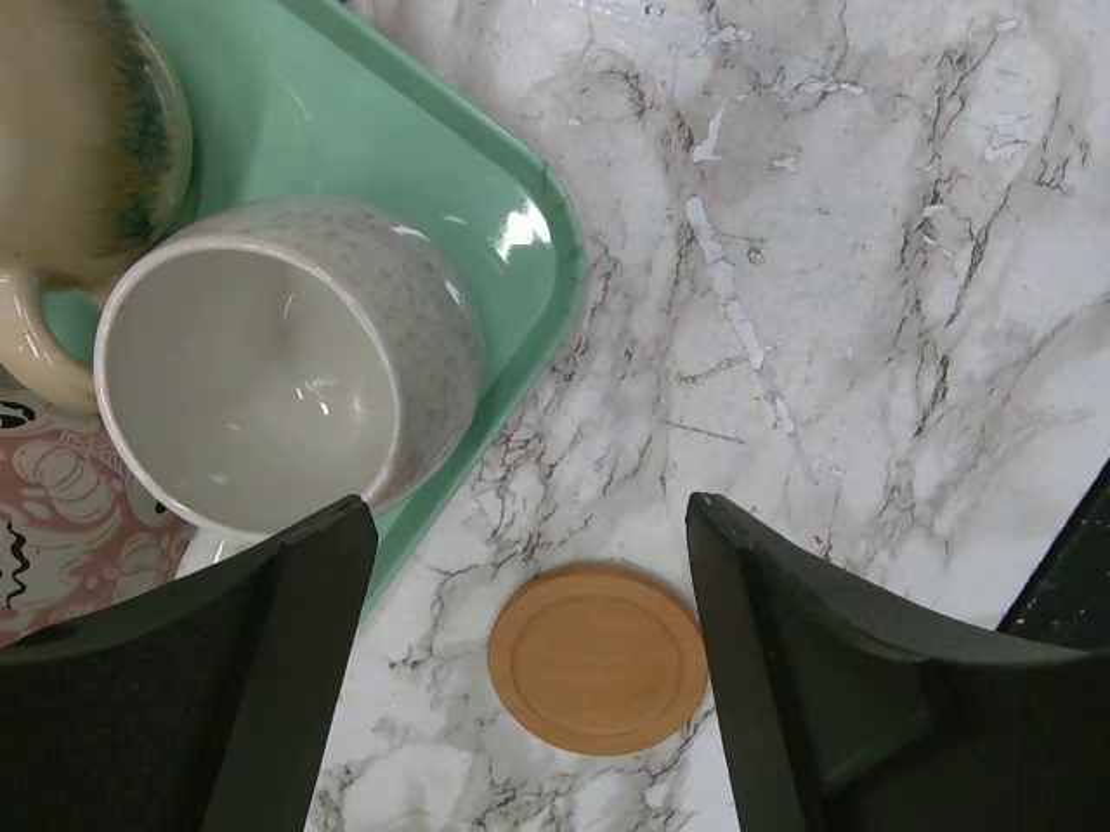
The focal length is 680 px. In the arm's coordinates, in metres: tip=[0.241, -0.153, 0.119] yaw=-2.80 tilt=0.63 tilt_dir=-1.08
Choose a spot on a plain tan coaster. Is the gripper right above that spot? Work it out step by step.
Plain tan coaster: pixel (599, 668)
Spot straight below the gripper: (569, 403)
Gap right in the picture ≈ 0.013 m
Gap up in the picture ≈ -0.111 m
Picture right, in the arm's axes = (cos(yaw), sin(yaw)) = (cos(-2.80), sin(-2.80)) = (-0.942, -0.335)
Picture up, in the arm's axes = (-sin(yaw), cos(yaw)) = (0.335, -0.942)
Move = gap right × picture right + gap up × picture up = 0.013 × (-0.942, -0.335) + (-0.111) × (0.335, -0.942) = (-0.049, 0.100) m
Goal = tip + move = (0.241, -0.153) + (-0.049, 0.100) = (0.192, -0.053) m
Length of the move = √((-0.049)² + 0.100²) = 0.111 m
Lined up (within 0.02 m)? 0.111 ≥ 0.02, so no
